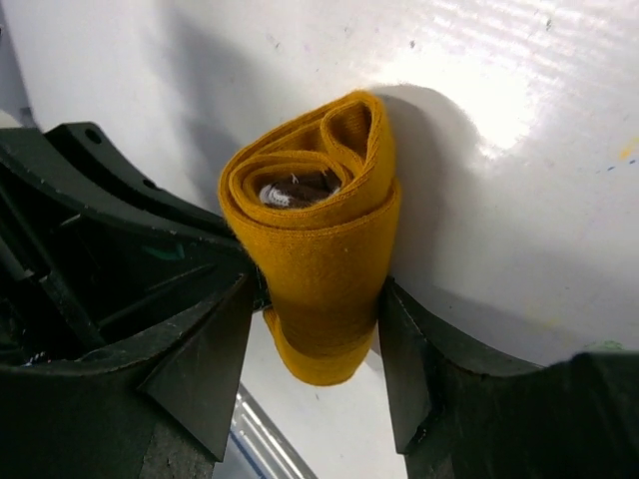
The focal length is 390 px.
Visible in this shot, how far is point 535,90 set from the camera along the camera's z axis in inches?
3.63

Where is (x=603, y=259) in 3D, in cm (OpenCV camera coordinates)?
(6.7, 0.5, 9.4)

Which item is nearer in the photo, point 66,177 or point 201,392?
point 201,392

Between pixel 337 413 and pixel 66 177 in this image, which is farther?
pixel 337 413

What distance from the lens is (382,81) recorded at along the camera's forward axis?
121mm

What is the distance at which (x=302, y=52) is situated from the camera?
13.9 centimetres

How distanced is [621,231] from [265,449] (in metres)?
0.29

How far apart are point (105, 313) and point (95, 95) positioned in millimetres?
233

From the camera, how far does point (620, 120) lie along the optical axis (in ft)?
0.27

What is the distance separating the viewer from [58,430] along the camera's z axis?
49 mm

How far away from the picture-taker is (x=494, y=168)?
0.346ft

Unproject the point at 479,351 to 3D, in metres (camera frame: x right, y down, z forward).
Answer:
(0.031, 0.023, 0.079)

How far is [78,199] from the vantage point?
138mm

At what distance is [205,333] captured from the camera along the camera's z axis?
95mm

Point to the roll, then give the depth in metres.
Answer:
[319,250], 0.106 metres

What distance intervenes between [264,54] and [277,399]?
20.9cm

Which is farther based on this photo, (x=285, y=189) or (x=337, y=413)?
(x=337, y=413)

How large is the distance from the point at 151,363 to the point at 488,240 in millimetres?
93
